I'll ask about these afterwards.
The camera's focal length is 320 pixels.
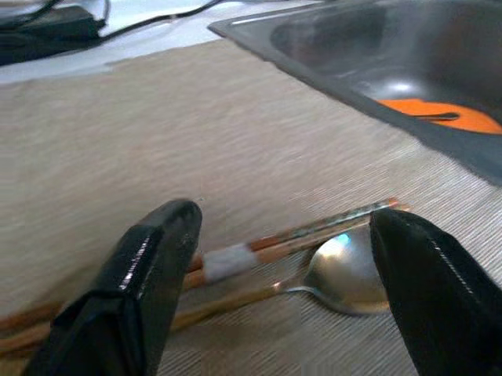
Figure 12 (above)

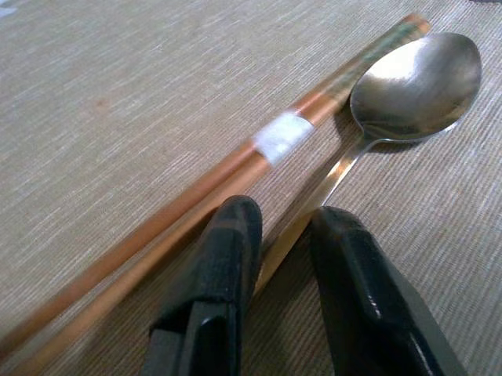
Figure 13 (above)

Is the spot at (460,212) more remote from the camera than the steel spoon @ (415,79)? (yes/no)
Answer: no
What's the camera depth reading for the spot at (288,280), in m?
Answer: Looks like 0.093 m.
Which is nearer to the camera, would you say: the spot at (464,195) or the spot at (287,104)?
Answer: The spot at (464,195) sits closer.
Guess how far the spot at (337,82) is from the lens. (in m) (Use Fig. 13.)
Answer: About 0.138 m.
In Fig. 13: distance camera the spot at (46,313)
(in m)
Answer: Depth: 0.094 m.
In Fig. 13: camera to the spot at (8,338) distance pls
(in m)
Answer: 0.091 m.
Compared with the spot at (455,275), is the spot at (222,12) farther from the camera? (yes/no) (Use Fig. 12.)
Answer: yes
